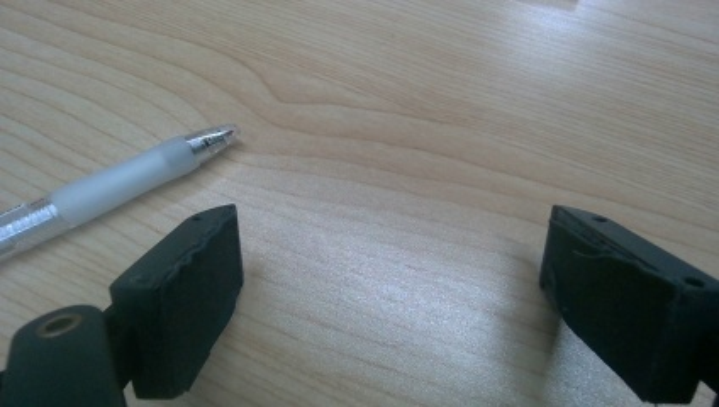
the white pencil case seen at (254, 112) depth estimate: not in the image
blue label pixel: not in frame
pixel of the pen: (119, 190)
Distance (the spot at pixel (151, 173), the spot at pixel (334, 239)): 58mm
measured distance the spot at pixel (21, 73) to the spot at pixel (224, 382): 144mm
